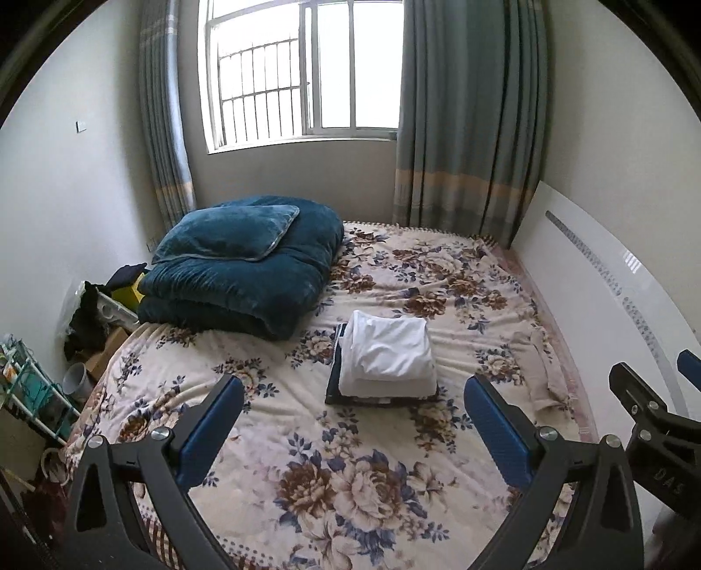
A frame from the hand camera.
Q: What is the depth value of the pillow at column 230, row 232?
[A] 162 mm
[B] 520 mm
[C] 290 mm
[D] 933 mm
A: D
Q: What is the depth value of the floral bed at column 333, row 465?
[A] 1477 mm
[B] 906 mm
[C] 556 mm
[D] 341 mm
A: C
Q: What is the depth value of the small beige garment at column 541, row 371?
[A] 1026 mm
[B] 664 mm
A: B
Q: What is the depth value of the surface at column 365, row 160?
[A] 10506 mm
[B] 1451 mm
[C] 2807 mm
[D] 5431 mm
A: B
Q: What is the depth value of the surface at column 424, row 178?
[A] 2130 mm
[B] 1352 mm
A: B
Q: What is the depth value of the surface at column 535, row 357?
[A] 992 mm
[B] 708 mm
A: B
